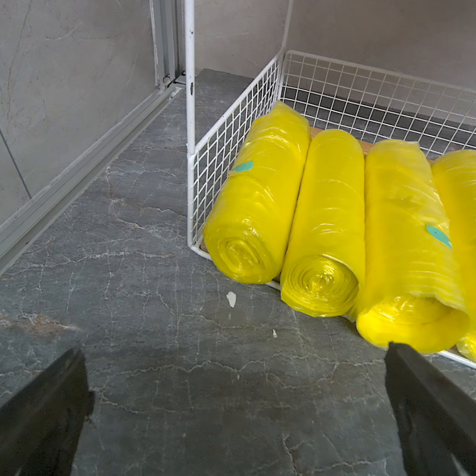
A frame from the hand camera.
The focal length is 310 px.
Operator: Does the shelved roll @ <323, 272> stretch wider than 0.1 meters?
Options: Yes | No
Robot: No
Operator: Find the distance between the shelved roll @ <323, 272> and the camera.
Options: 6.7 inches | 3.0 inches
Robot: 6.7 inches
